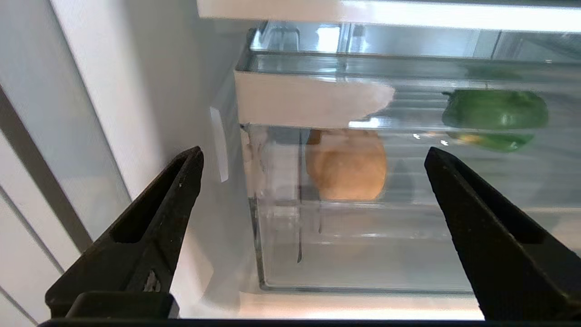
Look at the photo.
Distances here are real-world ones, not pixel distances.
measured distance the point at (148, 139) to the point at (141, 183) ... 0.019 meters
the point at (141, 183) z-depth ... 0.117 meters
the point at (148, 139) depth ... 0.110 meters
